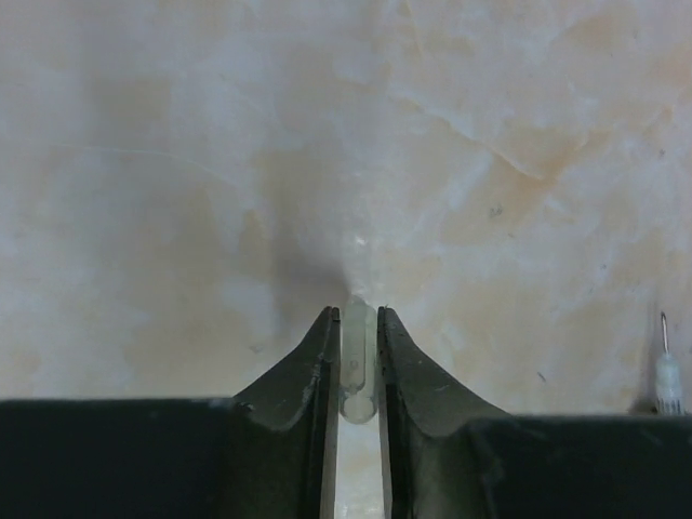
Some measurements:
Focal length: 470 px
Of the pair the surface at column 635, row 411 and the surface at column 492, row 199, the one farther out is the surface at column 635, row 411.
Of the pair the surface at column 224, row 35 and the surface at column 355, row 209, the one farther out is the surface at column 355, row 209.
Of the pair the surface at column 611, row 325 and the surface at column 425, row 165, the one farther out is the surface at column 611, row 325.
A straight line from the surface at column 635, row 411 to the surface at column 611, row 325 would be 6 centimetres long.
